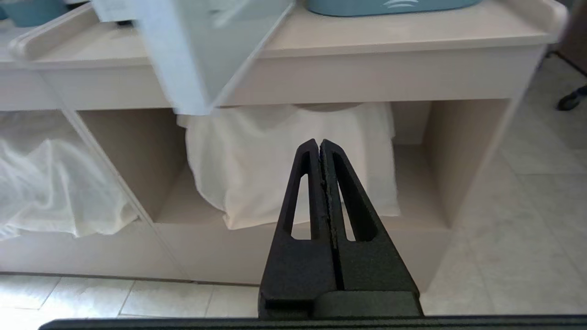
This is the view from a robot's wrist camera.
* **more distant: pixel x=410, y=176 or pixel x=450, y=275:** pixel x=450, y=275
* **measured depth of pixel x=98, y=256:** 41.0 inches
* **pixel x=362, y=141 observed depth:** 26.8 inches
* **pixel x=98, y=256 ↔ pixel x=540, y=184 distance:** 70.5 inches
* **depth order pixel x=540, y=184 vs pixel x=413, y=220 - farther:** pixel x=540, y=184
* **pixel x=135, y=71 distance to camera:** 20.0 inches
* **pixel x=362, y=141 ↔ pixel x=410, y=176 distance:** 11.4 inches
